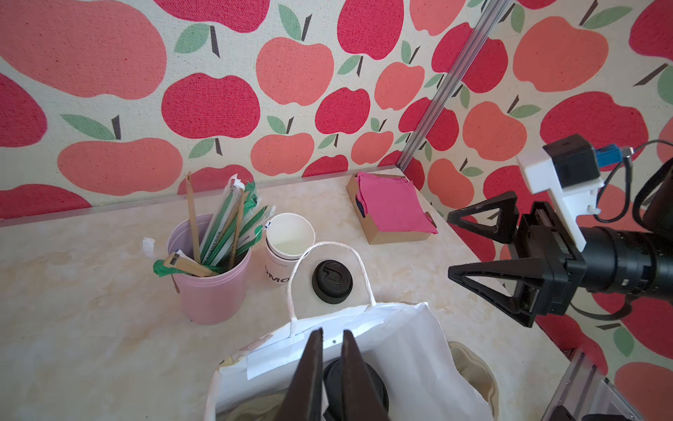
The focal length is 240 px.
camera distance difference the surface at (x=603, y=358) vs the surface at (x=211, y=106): 114 mm
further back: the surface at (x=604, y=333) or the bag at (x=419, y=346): The surface at (x=604, y=333)
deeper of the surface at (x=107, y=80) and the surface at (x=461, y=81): The surface at (x=461, y=81)
